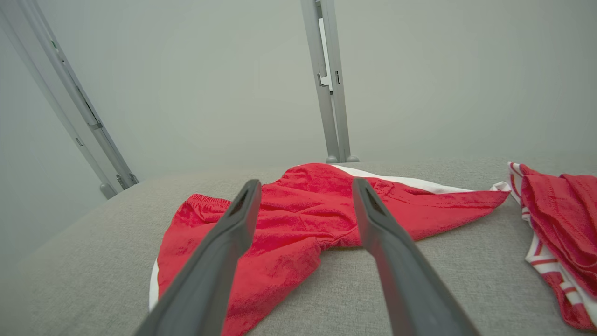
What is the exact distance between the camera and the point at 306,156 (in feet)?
2.65

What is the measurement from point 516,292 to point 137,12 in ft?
3.50

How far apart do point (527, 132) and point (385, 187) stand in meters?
0.59

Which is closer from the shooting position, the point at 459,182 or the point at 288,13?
the point at 459,182

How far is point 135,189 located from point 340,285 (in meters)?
0.57

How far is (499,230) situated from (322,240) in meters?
0.18

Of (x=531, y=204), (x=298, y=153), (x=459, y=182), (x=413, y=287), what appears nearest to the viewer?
(x=413, y=287)

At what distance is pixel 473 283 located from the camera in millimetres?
192

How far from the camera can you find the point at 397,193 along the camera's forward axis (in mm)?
276

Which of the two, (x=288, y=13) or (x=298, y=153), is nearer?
(x=288, y=13)

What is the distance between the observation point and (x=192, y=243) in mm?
271

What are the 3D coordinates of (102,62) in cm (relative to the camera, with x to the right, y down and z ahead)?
(-74.6, -40.0, 85.1)

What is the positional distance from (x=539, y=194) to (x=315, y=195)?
0.752 feet

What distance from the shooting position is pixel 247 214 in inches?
3.46

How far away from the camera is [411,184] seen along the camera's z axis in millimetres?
287

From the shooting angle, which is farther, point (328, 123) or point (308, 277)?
point (328, 123)

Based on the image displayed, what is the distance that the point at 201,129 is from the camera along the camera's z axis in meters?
0.87

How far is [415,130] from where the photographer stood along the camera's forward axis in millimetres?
655

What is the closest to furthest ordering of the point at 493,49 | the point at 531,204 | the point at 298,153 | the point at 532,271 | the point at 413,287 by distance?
the point at 413,287 → the point at 532,271 → the point at 531,204 → the point at 493,49 → the point at 298,153

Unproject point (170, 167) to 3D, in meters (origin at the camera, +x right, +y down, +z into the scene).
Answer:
(-0.572, 0.005, 1.029)

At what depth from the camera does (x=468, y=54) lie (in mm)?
534

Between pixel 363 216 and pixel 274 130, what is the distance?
2.376 feet

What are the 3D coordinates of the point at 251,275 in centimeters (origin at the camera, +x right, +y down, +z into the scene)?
(-4.2, 9.7, 20.6)
